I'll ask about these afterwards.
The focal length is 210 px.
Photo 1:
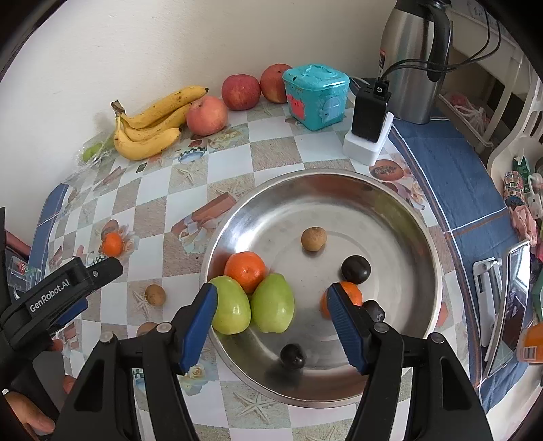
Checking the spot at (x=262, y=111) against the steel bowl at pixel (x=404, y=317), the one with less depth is the steel bowl at pixel (x=404, y=317).
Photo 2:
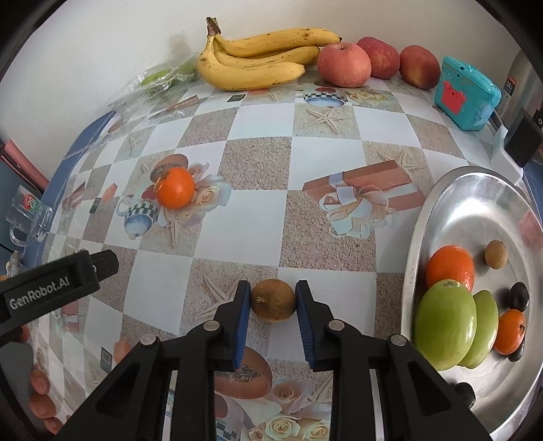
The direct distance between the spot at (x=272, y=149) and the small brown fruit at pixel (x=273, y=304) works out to 5.4 in.
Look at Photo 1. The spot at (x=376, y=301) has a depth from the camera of 7.2 in.
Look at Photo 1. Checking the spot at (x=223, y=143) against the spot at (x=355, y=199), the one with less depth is the spot at (x=355, y=199).
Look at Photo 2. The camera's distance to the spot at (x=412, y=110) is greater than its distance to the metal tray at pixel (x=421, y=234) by 3.3 in.
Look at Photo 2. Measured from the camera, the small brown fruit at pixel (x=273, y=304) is 4.2 in away.
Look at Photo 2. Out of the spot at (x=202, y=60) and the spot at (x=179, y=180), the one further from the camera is the spot at (x=202, y=60).
